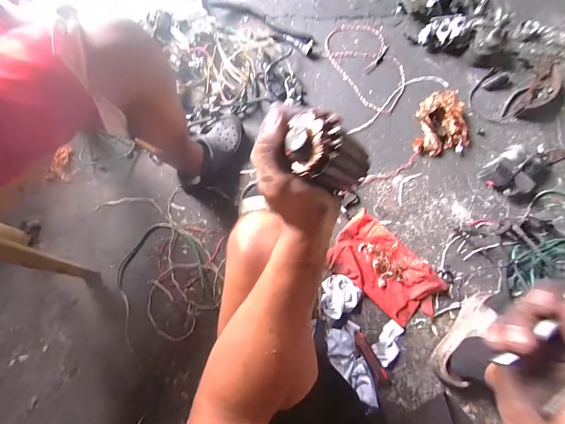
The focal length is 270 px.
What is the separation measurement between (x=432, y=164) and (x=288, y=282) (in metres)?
0.773

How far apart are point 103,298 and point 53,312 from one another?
0.140 meters

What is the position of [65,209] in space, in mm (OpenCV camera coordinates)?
(-671, -7, 830)

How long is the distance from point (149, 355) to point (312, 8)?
1.218 m

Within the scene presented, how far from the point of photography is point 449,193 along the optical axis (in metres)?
0.810

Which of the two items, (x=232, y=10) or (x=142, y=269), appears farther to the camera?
(x=232, y=10)

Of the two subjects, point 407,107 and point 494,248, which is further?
point 407,107

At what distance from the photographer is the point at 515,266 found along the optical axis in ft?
2.417

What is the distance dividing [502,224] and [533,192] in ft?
0.413

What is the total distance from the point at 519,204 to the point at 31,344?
56.09 inches

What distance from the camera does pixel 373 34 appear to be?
90.5cm

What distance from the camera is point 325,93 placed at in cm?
90.4

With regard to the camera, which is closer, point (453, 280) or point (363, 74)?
point (453, 280)

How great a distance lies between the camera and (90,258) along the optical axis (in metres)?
0.804

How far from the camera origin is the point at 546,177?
77.7 cm

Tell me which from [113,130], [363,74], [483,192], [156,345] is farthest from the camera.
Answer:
[363,74]

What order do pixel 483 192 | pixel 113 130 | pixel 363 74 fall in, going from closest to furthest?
1. pixel 113 130
2. pixel 483 192
3. pixel 363 74

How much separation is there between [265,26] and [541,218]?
1.046m

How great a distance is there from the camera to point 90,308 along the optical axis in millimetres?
767

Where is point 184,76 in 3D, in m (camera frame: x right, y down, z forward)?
(-0.337, -0.462, 0.915)

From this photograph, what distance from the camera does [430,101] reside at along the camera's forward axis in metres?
0.814

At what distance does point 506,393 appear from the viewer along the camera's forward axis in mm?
207

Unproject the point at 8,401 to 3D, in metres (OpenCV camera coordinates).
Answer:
(-0.732, 0.507, 0.722)
